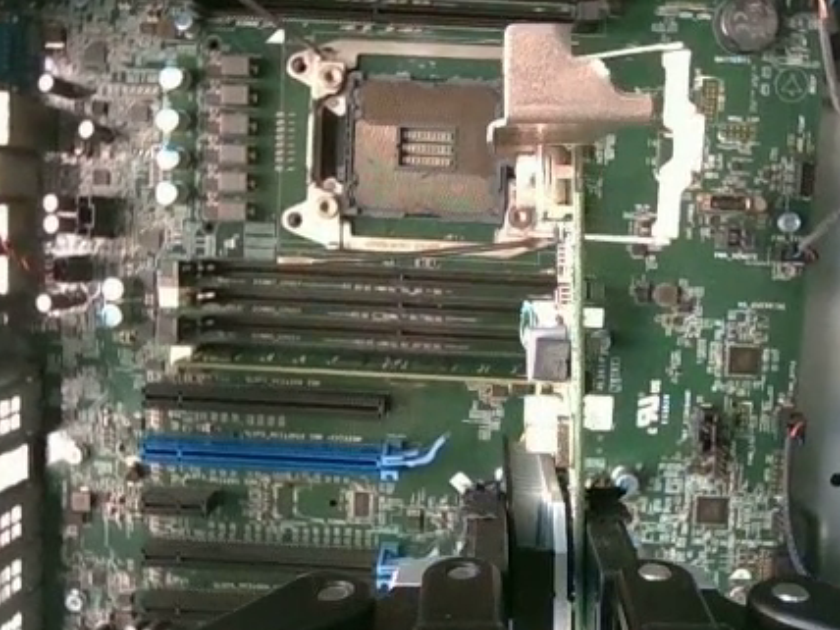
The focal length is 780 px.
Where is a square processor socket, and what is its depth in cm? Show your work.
Location: (419, 159)
Opposite edges: (421, 215), (427, 80)
Apparent size = sqrt((427 - 421)**2 + (215 - 80)**2) = 135 px
True size ~ 4.9 cm
Distance from the camera = focal length * true size / apparent size = 780 * 4.9 / 135 = 28.3 cm
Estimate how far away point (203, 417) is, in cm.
29.1
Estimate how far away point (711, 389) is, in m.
0.290
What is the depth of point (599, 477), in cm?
29.2
